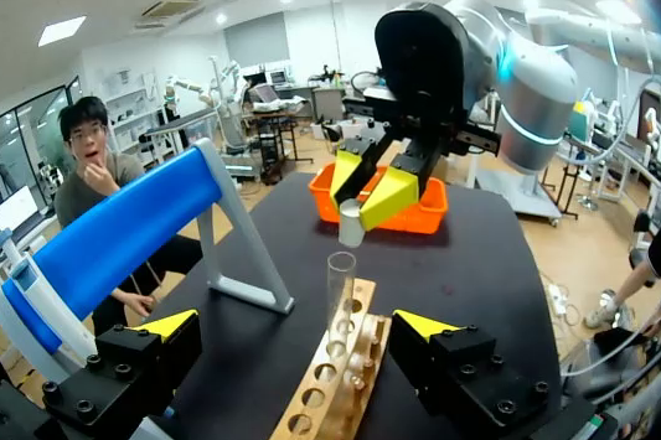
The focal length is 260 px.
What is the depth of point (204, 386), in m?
0.296
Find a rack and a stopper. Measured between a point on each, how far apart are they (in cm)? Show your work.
Rack: pixel (330, 393), depth ≈ 20.4 cm
Stopper: pixel (351, 224), depth ≈ 17.4 cm
Offset across the image ≈ 15.9 cm
Depth offset = 20.4 - 17.4 = 3.0 cm
Total distance = √(offset across the image² + depth offset²) = √(15.9² + 3.0²) = 16.2 cm
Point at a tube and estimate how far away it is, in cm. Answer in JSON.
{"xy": [341, 281], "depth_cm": 18.1}
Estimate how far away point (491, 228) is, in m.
0.477
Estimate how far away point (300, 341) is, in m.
0.348
